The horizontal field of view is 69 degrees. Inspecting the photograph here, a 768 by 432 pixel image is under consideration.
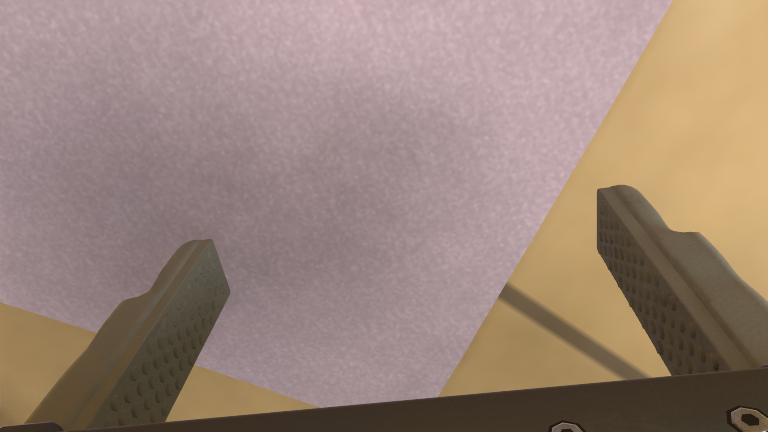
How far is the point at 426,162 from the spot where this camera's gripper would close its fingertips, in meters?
0.068

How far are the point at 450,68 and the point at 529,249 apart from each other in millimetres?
86

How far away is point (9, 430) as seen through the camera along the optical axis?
0.324ft

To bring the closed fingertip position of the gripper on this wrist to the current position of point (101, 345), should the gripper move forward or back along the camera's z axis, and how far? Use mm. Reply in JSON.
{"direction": "back", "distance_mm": 40}

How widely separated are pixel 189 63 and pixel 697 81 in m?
0.190

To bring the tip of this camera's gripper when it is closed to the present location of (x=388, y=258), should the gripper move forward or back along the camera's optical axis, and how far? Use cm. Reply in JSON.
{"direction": "forward", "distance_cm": 8.0}

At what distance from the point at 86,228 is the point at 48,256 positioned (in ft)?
0.085

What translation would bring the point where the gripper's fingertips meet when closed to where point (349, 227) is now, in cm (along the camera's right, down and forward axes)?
(-2.0, -0.3, 7.4)

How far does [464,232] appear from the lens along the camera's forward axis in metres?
0.238

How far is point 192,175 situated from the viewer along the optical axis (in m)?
0.231

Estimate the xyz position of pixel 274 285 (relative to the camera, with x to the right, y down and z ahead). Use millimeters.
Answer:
(-50, 32, 255)

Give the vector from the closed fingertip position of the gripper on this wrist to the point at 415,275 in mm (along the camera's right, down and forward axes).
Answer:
(9, 18, 84)

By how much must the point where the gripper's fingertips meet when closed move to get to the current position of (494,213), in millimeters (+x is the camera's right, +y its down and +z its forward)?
(41, -9, 69)

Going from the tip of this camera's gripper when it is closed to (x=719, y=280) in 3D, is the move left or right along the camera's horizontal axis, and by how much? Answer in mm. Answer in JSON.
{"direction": "right", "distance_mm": 60}

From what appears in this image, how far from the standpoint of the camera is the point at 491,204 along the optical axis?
0.232 m

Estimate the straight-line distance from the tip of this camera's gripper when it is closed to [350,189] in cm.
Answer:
7.1

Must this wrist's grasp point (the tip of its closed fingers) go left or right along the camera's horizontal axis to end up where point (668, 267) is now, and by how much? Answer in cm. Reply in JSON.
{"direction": "right", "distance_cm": 5.4}

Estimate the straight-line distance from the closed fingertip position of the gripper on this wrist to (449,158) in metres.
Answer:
0.070

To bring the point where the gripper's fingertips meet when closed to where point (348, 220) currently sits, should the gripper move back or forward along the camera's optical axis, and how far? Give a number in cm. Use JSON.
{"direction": "forward", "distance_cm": 7.3}

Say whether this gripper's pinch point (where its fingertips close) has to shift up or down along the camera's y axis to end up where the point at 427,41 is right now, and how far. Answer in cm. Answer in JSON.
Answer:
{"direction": "up", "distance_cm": 7.2}
